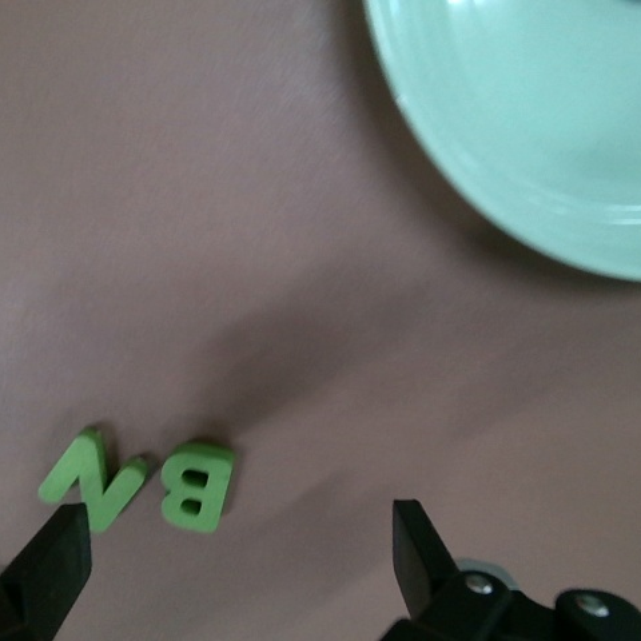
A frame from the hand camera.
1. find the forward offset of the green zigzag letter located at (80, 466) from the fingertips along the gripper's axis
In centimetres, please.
Approx. 2.4 centimetres.
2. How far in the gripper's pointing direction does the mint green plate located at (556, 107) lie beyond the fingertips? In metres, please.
Approx. 0.011 metres.
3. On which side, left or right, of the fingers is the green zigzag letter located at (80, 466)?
Should be left.
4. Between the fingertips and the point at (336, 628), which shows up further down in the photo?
In the photo, the point at (336, 628) appears further down.
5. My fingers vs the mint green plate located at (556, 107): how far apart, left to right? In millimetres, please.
Roughly 99 millimetres right for the mint green plate located at (556, 107).
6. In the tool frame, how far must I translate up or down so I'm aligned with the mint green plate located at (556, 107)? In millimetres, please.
The up/down move of the end effector in its own frame that lines it up with the mint green plate located at (556, 107) is 127 millimetres up.
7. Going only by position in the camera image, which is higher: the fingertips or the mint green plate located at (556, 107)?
In the camera image, the mint green plate located at (556, 107) appears higher than the fingertips.
